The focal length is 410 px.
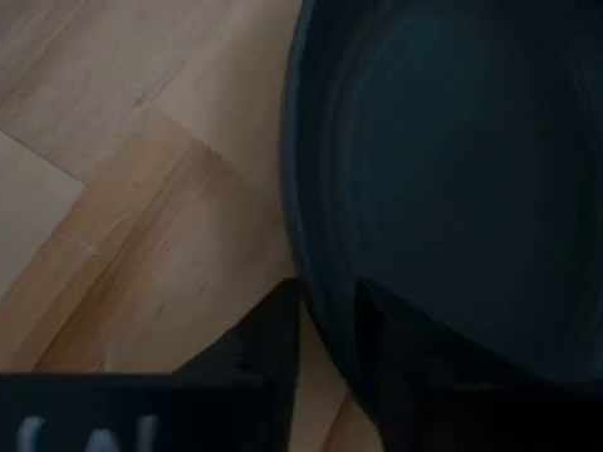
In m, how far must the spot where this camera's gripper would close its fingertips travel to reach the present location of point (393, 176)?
0.047

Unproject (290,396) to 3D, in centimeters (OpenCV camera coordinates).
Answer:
(-0.2, 3.6, 8.6)

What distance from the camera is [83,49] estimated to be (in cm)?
9.3

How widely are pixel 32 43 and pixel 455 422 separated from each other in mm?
109

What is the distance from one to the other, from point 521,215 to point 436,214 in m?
0.043

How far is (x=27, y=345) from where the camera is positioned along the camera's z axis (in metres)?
0.083

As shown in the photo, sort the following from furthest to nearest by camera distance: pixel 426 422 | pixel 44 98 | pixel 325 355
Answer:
pixel 325 355, pixel 44 98, pixel 426 422

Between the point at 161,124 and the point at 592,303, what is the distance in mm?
173

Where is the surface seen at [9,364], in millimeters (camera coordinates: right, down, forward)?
(-60, 29, 82)

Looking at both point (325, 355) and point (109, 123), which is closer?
point (109, 123)

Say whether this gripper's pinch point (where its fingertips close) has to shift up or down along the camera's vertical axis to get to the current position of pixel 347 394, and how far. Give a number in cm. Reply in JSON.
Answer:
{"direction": "down", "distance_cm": 3.2}

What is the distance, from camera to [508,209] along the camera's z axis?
0.153 metres

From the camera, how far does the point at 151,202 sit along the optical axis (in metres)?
0.098

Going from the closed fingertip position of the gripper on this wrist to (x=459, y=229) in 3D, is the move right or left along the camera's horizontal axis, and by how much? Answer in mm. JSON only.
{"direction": "right", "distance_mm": 46}

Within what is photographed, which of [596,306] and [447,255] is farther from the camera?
[596,306]

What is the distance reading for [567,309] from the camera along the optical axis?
0.158m

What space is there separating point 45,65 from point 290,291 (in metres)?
0.075

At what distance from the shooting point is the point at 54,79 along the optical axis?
0.293 feet

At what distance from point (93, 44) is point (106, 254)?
0.161 ft

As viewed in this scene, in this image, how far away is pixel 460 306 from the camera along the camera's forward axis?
0.451ft

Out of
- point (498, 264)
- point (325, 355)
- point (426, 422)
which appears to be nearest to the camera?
point (426, 422)

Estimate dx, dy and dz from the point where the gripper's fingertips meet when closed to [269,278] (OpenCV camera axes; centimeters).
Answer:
(-1.7, -0.6, 0.4)

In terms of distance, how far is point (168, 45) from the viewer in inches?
4.05

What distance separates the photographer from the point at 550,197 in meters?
0.164

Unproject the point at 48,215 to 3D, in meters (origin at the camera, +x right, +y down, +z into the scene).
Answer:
(-0.055, -0.002, 0.087)

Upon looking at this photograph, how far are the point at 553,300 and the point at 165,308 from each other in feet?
0.468

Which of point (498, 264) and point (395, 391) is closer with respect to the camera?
point (395, 391)
